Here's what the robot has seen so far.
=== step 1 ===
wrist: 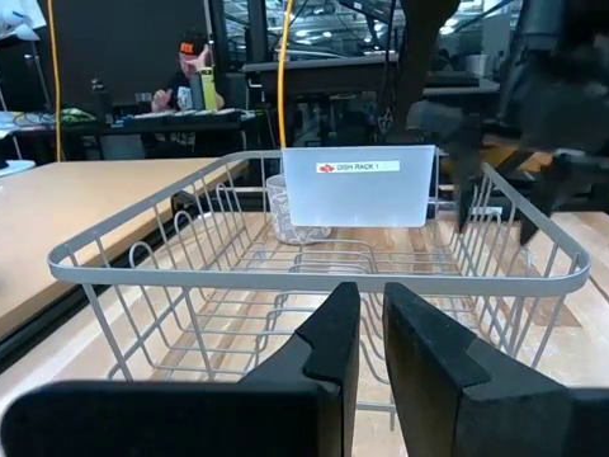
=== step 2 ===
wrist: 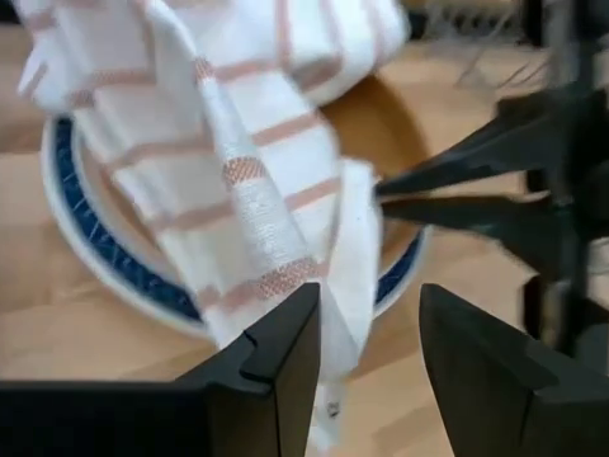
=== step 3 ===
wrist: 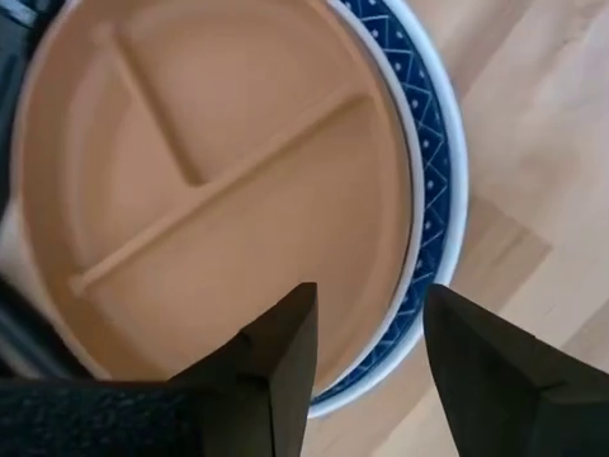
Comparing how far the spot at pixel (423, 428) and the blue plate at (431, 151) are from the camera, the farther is the spot at pixel (423, 428).
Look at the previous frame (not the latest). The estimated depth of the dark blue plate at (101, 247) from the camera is 0.192 meters.
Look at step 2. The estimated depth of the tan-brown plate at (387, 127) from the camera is 0.269 meters.
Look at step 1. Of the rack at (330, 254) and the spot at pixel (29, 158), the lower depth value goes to the rack at (330, 254).
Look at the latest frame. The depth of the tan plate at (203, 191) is 0.188 meters.
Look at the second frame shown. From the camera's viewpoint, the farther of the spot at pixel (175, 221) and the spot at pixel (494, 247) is the spot at pixel (494, 247).
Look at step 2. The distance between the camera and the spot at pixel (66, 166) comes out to 0.203 meters.
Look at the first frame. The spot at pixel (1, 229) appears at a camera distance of 0.794 meters.
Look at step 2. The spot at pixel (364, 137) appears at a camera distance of 0.255 meters.
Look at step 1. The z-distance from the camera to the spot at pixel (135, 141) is 2.300 meters.
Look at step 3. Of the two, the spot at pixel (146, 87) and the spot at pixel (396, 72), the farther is the spot at pixel (146, 87).
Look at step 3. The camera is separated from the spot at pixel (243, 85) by 0.179 meters.
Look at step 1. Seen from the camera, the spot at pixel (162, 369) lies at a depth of 0.372 meters.
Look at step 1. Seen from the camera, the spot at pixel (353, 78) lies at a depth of 1.029 meters.
